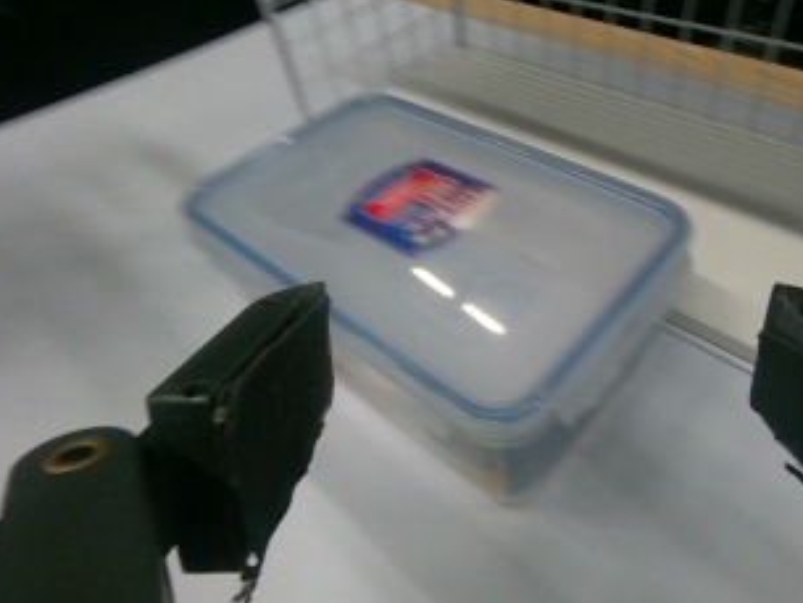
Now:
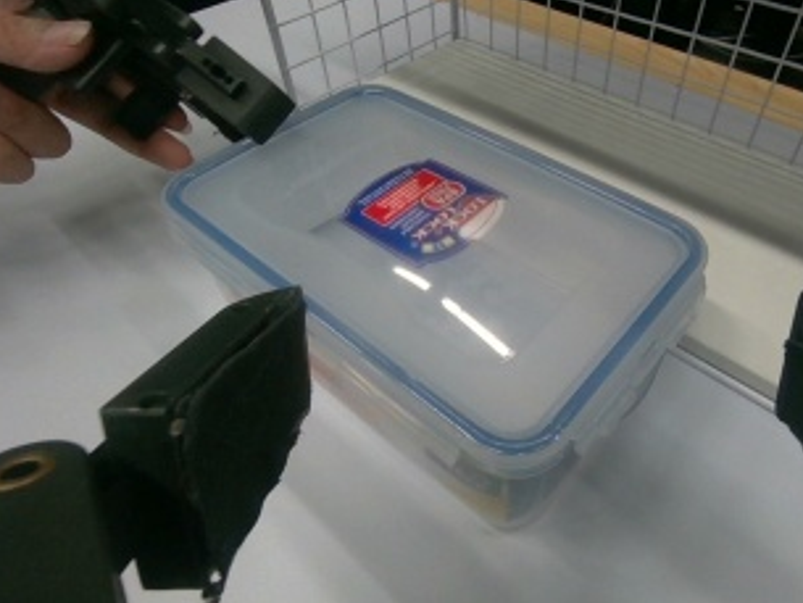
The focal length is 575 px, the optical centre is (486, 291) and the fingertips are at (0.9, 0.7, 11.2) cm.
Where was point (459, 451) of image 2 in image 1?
[448, 423]
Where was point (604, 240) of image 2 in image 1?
[591, 223]
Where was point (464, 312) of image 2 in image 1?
[456, 296]
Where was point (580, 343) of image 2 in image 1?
[565, 319]
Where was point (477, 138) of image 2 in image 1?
[473, 136]
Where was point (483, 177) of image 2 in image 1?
[476, 172]
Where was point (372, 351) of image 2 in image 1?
[369, 336]
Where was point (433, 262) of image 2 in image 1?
[426, 252]
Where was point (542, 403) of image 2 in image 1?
[529, 376]
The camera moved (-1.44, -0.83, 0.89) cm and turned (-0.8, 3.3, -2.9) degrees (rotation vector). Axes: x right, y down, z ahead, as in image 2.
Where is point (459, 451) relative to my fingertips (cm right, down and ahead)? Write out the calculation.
Match in image 1: (448, 423)
Lens distortion: small
Without the rotation = (448, 423) rotated by (0.8, -3.3, 2.9) degrees = (408, 412)
Parallax in x = 408 - 459 = -51 px
Pixels from centre = 408 - 486 = -78 px
Depth = (focal length * move right - pixels from centre * move ahead) / parallax = (575 * (-1.44) - (-78) * 0.89) / (-51) = (-828 - (-69.42)) / (-51) = -758.58 / (-51) = 14.9 cm
Right of the camera = (x - centre x) * depth / focal length = (459 - 486) * 14.9 / 575 = -0.7 cm
Down from the camera = (y - centre y) * depth / focal length = (451 - 291) * 14.9 / 575 = 4.1 cm
Offset = (right, down, depth) - fingertips = (-0.7, 4.1, 14.9) - (0.9, 0.7, 11.2) = (-1.6, 3.4, 3.7) cm
Between the fingers? no
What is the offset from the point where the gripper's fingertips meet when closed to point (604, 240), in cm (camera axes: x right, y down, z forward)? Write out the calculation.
Match in image 1: (591, 223)
Lens distortion: small
Without the rotation = (591, 223) rotated by (0.8, -3.3, 2.9) degrees = (561, 220)
Parallax in x = 561 - 604 = -43 px
Pixels from centre = 561 - 486 = 75 px
Depth = (focal length * move right - pixels from centre * move ahead) / parallax = (575 * (-1.44) - 75 * 0.89) / (-43) = (-828 - 66.75) / (-43) = -894.75 / (-43) = 20.8 cm
Right of the camera = (x - centre x) * depth / focal length = (604 - 486) * 20.8 / 575 = 4.3 cm
Down from the camera = (y - centre y) * depth / focal length = (240 - 291) * 20.8 / 575 = -1.8 cm
Offset = (right, down, depth) - fingertips = (4.3, -1.8, 20.8) - (0.9, 0.7, 11.2) = (3.4, -2.5, 9.6) cm
Between the fingers? no
